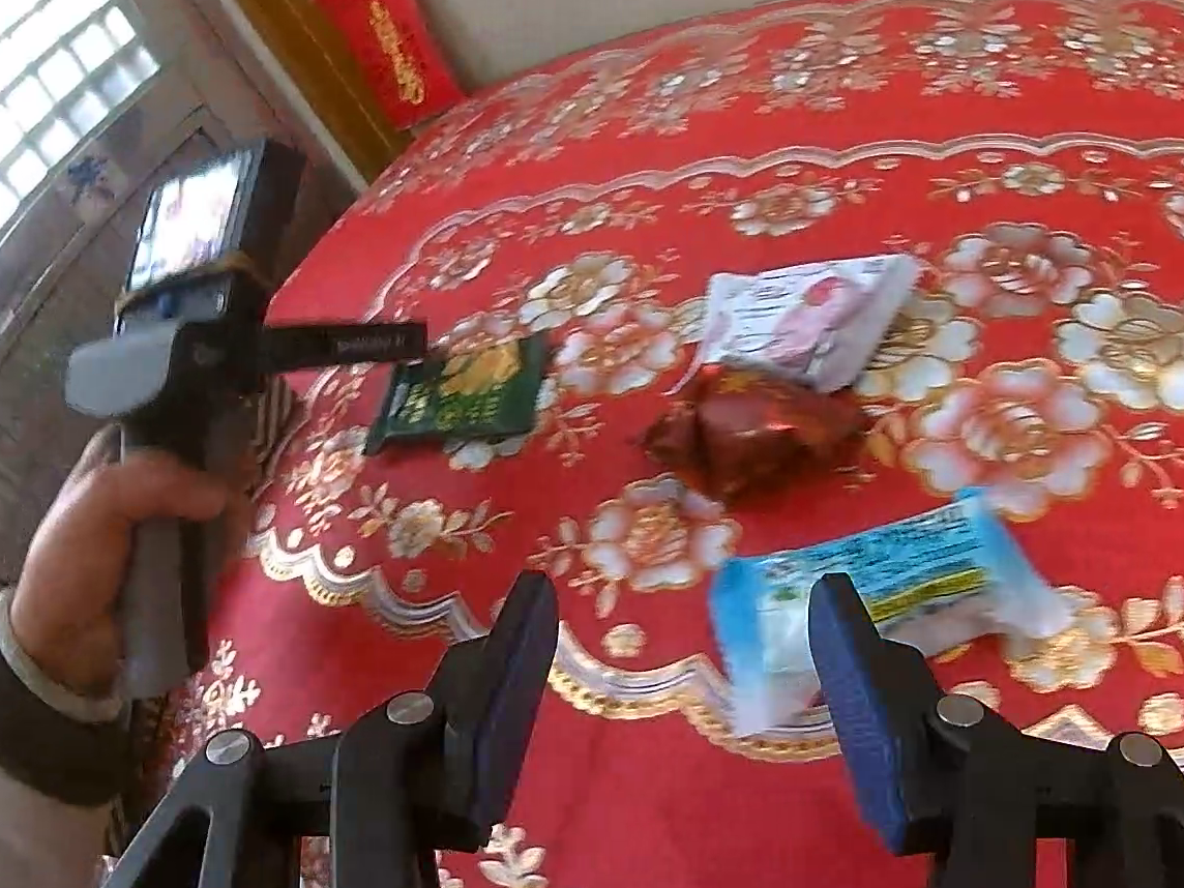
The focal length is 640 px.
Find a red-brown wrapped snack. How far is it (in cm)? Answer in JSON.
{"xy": [756, 428], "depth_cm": 17.1}
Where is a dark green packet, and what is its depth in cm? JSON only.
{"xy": [466, 392], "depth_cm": 27.0}
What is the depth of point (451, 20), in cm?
61.1
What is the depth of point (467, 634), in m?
0.205
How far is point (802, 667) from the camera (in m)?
0.138
